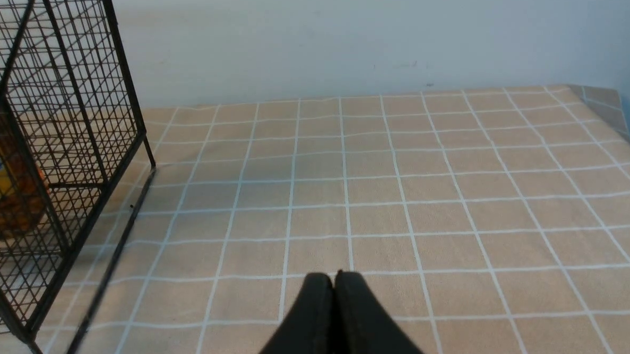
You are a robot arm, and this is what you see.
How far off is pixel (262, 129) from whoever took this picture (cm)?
54.1 centimeters

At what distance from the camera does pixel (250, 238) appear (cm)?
38.7 centimeters

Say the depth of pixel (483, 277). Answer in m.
0.334 meters

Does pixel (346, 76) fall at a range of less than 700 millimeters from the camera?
yep

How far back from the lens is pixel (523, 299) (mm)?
316 millimeters

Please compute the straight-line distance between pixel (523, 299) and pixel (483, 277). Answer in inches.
1.1 inches

